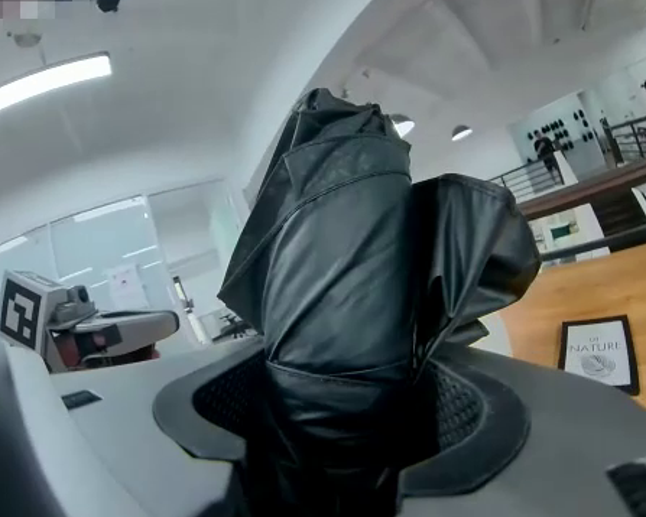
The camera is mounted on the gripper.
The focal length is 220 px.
nearer the camera, point column 395, row 35 or point column 460, row 77 = point column 395, row 35
nearer the camera, point column 190, row 175 or point column 466, row 77 = point column 190, row 175
nearer the camera, point column 411, row 74 or point column 146, row 208 = point column 146, row 208
estimated depth of point column 174, row 143 (cm) = 205
point column 411, row 74 → point column 146, row 208 length (cm) = 494
d(point column 460, row 77, point column 190, row 175) (cm) = 590
